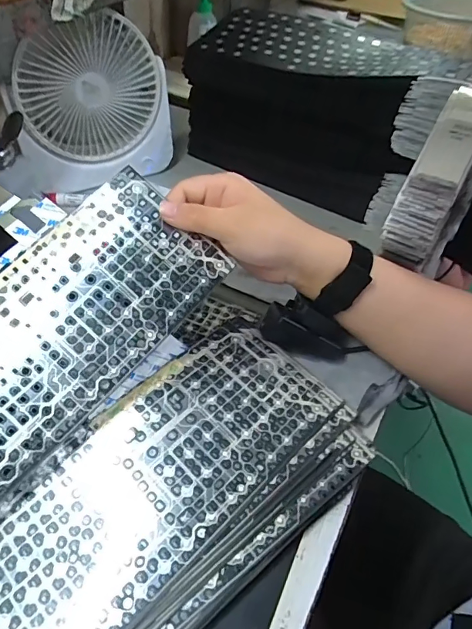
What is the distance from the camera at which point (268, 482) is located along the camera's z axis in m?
0.318

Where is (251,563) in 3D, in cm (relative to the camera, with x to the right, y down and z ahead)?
(1.0, 16.5, 28.9)

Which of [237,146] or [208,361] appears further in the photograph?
[237,146]

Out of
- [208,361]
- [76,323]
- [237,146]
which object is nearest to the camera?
[76,323]

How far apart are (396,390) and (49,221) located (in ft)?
1.086

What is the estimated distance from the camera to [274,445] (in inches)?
13.19

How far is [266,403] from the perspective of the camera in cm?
35.5

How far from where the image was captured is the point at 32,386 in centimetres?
30.6

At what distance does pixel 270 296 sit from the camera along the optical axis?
1.574 ft

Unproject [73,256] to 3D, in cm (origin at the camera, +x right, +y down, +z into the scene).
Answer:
(-12.6, -4.5, 33.8)

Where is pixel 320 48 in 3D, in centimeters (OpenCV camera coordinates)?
(10.2, -32.3, 54.3)

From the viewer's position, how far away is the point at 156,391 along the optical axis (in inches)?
13.70

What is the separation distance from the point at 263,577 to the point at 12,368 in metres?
0.224

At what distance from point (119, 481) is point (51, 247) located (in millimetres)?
182

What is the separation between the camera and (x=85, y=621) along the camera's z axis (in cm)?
25.5

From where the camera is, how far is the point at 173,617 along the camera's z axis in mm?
266

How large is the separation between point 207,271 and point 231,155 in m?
0.344

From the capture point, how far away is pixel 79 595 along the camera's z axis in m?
0.263

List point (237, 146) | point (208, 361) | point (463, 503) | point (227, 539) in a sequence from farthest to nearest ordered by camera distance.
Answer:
point (463, 503), point (237, 146), point (208, 361), point (227, 539)

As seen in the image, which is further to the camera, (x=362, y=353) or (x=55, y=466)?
(x=362, y=353)

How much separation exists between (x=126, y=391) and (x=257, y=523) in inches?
5.45

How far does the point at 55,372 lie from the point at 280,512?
189mm

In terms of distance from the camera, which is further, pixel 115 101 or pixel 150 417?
pixel 115 101
